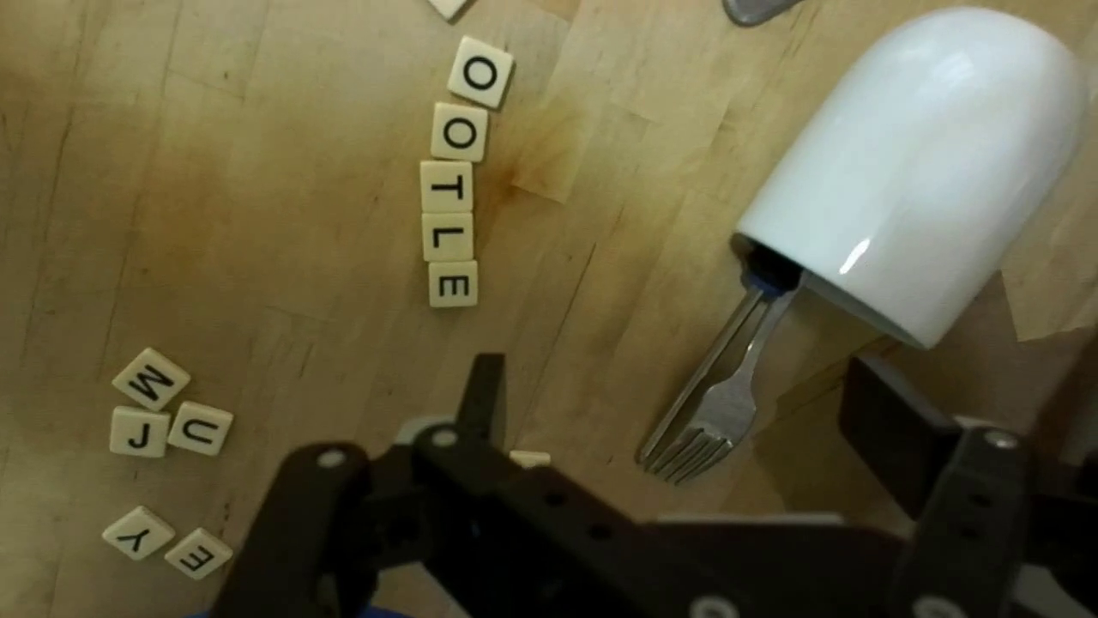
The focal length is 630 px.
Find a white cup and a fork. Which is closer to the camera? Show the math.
White cup: pixel (926, 163), depth ≈ 19.8 cm
Fork: pixel (725, 407), depth ≈ 28.7 cm
Compare the depths: 19.8 < 28.7
Answer: white cup
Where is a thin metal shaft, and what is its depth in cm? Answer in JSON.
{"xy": [700, 374], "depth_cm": 28.8}
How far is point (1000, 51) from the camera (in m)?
0.191
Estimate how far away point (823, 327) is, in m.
0.295
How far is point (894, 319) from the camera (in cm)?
20.7
